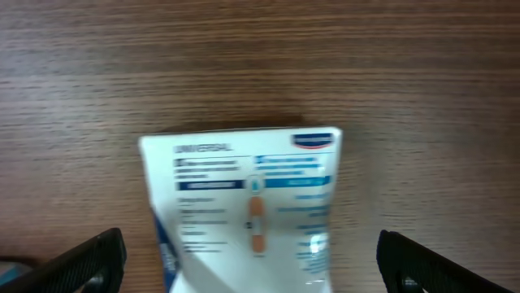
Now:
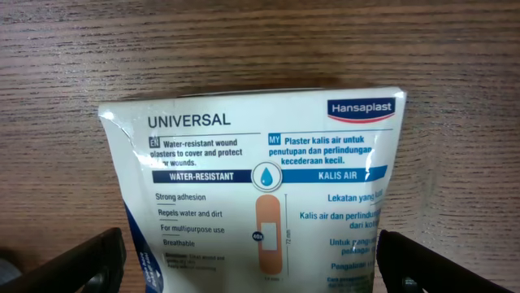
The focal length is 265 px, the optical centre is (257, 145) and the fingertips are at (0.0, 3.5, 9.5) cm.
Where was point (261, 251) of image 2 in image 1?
[252, 236]
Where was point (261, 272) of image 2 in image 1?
[252, 251]
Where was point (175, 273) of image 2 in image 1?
[189, 257]
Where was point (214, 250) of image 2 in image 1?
[219, 237]
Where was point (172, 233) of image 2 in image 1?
[189, 226]
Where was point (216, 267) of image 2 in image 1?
[221, 249]
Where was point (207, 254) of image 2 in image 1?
[214, 240]
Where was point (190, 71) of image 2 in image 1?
[195, 110]
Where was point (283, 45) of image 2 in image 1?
[263, 93]
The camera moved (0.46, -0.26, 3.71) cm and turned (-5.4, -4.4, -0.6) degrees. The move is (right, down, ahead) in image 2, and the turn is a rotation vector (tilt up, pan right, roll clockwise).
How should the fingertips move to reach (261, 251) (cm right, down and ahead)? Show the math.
Same point in image 1: (252, 236)
Lens distortion: small
Corrected for the turn = (252, 236) rotated by (5.4, 4.4, 0.6) degrees = (271, 209)
Shift in y = 209 - 251 = -42 px
Pixels from centre = 209 - 145 = 64 px
Depth = (focal length · move down - pixels from centre · move ahead) / shift = (265 · (-0.26) - 64 · 3.71) / (-42) = (-68.9 - 237.44) / (-42) = -306.34 / (-42) = 7.3 cm
Right of the camera = (x - centre x) · depth / focal length = (261 - 257) · 7.3 / 265 = 0.1 cm
Down from the camera = (y - centre y) · depth / focal length = (251 - 145) · 7.3 / 265 = 2.9 cm
From the fingertips = (right, down, depth) - fingertips = (0.1, 2.9, 7.3) - (0.0, 3.5, 9.5) = (0.1, -0.6, -2.2) cm
Is that point where the fingertips would close? maybe
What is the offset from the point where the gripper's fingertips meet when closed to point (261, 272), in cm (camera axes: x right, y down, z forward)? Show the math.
Same point in image 1: (252, 251)
Lens distortion: small
Corrected for the turn = (252, 251) rotated by (5.4, 4.4, 0.6) degrees = (271, 223)
Shift in y = 223 - 272 = -49 px
Pixels from centre = 223 - 145 = 78 px
Depth = (focal length · move down - pixels from centre · move ahead) / shift = (265 · (-0.26) - 78 · 3.71) / (-49) = (-68.9 - 289.38) / (-49) = -358.28 / (-49) = 7.3 cm
Right of the camera = (x - centre x) · depth / focal length = (261 - 257) · 7.3 / 265 = 0.1 cm
Down from the camera = (y - centre y) · depth / focal length = (272 - 145) · 7.3 / 265 = 3.5 cm
From the fingertips = (right, down, depth) - fingertips = (0.1, 3.5, 7.3) - (0.0, 3.5, 9.5) = (0.1, 0.0, -2.2) cm
Is that point where the fingertips would close? yes
